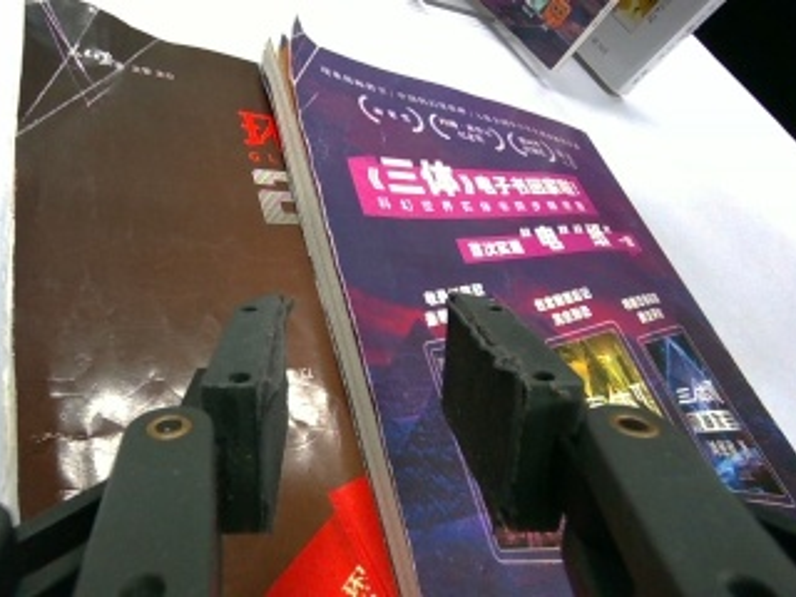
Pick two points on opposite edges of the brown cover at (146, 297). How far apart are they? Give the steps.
Actual size ≈ 7.6 cm
Opposite edges: (14, 303), (315, 290)
Apparent size = √((315 − 14)² + (303 − 290)²) = 301 px
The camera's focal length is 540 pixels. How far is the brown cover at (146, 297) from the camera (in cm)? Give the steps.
Depth = focal length × actual size / apparent size = 540 × 7.6 / 301 = 13.6 cm
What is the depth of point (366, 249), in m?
0.163
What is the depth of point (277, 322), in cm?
9.3
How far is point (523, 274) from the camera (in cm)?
19.3
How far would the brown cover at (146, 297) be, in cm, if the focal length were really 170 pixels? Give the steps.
Depth = focal length × actual size / apparent size = 170 × 7.6 / 301 = 4.3 cm
